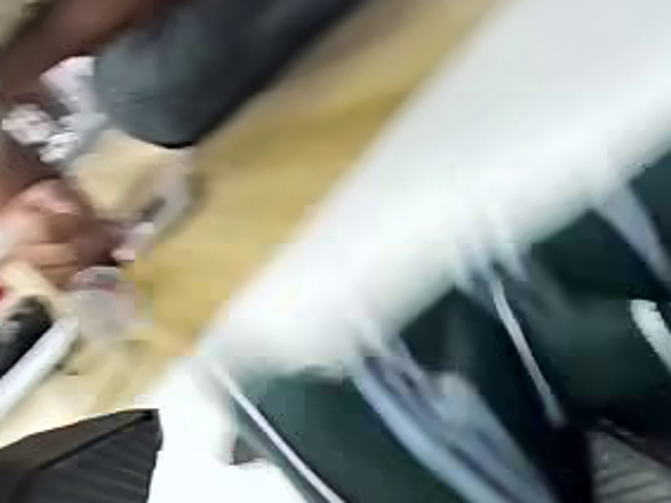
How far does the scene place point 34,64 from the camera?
2.802ft

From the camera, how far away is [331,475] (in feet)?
0.31

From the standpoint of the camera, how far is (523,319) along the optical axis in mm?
100

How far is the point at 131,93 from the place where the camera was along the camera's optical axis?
0.85 m

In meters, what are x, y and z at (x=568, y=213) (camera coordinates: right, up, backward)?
(0.036, 0.006, -0.111)

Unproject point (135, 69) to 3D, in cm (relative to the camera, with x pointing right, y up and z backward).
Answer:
(-21.4, 19.0, -84.7)

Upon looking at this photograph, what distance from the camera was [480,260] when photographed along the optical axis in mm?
106

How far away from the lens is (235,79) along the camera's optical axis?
84.8cm

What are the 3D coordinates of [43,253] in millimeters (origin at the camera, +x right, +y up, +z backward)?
(-263, -6, -679)

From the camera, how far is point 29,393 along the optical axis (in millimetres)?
535

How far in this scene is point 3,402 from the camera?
1.835 feet

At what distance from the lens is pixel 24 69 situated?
33.74 inches
